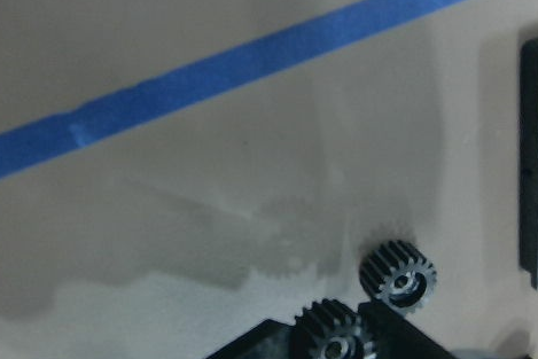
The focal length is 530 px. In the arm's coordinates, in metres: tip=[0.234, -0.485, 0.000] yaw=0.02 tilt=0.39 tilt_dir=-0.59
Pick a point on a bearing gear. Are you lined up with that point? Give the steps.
Bearing gear: pixel (334, 350)
Spot straight below the gripper: (314, 310)
Gap right in the picture ≈ -0.007 m, after correcting for the viewing angle (in raw pixels, the point is right of the landing spot)
Gap up in the picture ≈ 0.013 m, after correcting for the viewing angle (in raw pixels, the point is below the landing spot)
Picture right, in the arm's axes = (cos(yaw), sin(yaw)) = (cos(0.02), sin(0.02)) = (1.000, 0.020)
Picture up, in the arm's axes = (-sin(yaw), cos(yaw)) = (-0.020, 1.000)
Move = gap right · picture right + gap up · picture up = -0.007 · (1.000, 0.020) + 0.013 · (-0.020, 1.000) = (-0.007, 0.013) m
Goal = tip + move = (0.234, -0.485) + (-0.007, 0.013) = (0.227, -0.472) m
Length of the move = √((-0.007)² + 0.013²) = 0.015 m
Lined up (within 0.02 m)? 0.015 < 0.02, so yes
